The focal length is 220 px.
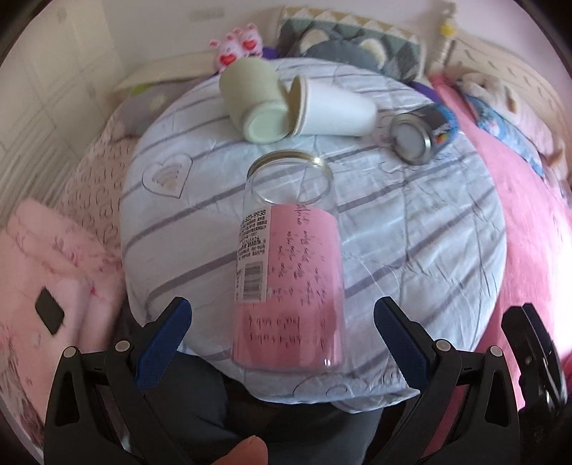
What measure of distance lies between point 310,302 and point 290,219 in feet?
0.146

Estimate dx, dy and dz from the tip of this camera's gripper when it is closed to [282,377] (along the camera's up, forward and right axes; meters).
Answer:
(-0.071, 0.010, 0.002)

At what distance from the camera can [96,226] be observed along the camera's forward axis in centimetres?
67.1

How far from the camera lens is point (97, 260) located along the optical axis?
44.6cm

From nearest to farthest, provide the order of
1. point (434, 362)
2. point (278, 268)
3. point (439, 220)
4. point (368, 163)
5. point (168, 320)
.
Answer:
point (434, 362), point (168, 320), point (278, 268), point (439, 220), point (368, 163)

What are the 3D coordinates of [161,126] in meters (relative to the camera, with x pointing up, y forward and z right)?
(0.156, 0.255, -0.172)

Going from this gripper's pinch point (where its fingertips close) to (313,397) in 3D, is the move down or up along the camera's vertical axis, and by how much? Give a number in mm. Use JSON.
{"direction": "down", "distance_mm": 94}

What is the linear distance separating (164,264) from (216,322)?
0.068 metres

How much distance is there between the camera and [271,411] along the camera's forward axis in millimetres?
327

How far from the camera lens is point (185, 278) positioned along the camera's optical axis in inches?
6.53

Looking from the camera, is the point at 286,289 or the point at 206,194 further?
the point at 206,194

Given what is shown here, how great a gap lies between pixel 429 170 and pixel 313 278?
9.05 inches

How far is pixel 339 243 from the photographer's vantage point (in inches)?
5.19

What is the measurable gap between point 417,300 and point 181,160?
0.901ft

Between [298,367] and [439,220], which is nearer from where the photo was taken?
[298,367]

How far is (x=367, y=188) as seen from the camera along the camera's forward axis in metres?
0.206

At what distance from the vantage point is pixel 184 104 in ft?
0.914

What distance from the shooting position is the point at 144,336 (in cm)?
6.9

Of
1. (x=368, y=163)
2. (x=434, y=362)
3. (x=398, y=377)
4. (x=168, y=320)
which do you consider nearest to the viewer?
(x=434, y=362)

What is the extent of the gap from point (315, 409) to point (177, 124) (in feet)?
1.590

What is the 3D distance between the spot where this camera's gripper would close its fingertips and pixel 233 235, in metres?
0.074

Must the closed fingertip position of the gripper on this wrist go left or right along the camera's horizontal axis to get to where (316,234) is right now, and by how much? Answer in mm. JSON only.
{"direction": "right", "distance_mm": 19}

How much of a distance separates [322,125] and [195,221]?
16.0 cm

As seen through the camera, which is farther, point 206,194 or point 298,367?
point 206,194

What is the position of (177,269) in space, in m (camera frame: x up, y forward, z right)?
(-0.029, 0.169, -0.087)

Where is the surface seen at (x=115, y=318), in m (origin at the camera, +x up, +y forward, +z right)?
(-0.220, 0.432, -0.438)

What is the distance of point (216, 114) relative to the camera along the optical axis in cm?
25.9
